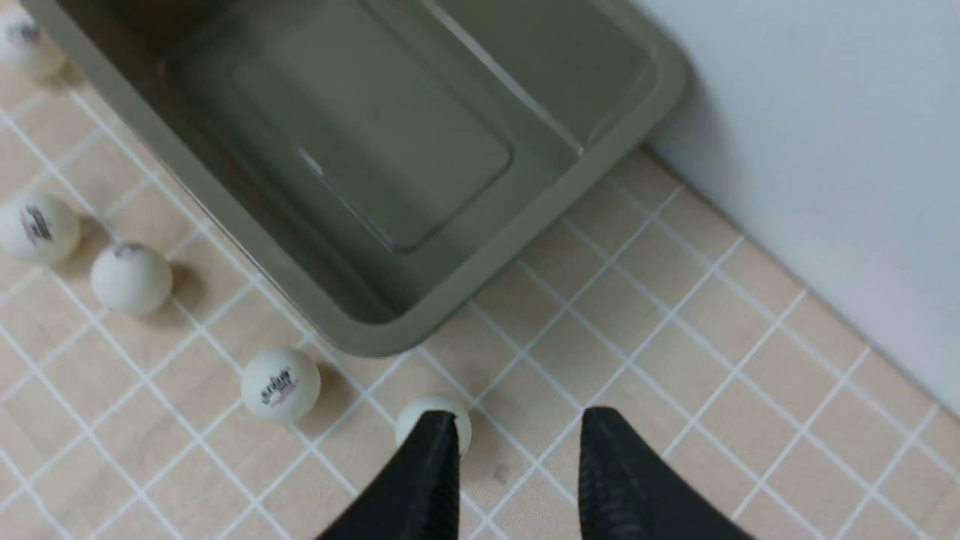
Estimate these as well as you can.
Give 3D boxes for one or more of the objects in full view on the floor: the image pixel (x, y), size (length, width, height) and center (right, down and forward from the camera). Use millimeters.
white ping pong ball: [282, 385]; [36, 36, 38]; [-102, 63, 361] mm
white ping pong ball: [131, 278]; [36, 33, 38]; [-186, 9, 378] mm

